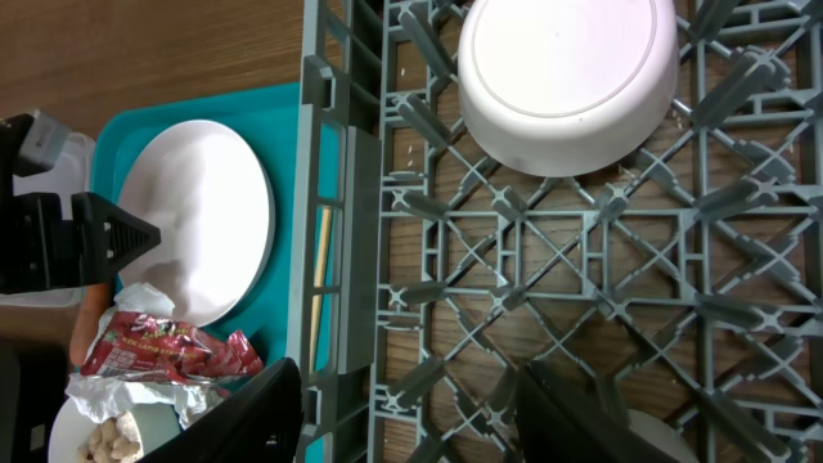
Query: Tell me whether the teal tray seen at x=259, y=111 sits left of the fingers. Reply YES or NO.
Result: YES
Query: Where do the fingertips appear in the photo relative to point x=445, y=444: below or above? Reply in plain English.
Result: In the photo, the fingertips are above point x=445, y=444.
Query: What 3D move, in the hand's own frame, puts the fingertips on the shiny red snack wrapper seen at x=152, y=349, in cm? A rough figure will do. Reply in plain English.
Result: The hand-frame displacement from the fingertips to the shiny red snack wrapper seen at x=152, y=349 is 21cm left, 16cm down and 19cm forward.
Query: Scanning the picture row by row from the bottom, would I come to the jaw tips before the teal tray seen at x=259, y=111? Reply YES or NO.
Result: YES.
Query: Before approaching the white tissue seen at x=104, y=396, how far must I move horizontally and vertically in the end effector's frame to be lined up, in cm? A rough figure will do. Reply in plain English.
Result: To center the white tissue seen at x=104, y=396 on the tool axis, the gripper moves 23cm left and 17cm down.
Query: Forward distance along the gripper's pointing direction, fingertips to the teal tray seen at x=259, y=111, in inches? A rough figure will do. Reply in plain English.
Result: The fingertips would draw level with the teal tray seen at x=259, y=111 after a forward move of 12in.
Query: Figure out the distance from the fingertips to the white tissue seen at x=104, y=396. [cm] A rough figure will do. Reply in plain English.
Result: The white tissue seen at x=104, y=396 sits 33cm from the gripper's fingertips.
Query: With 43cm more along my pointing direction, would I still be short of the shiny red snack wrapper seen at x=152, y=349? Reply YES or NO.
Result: NO
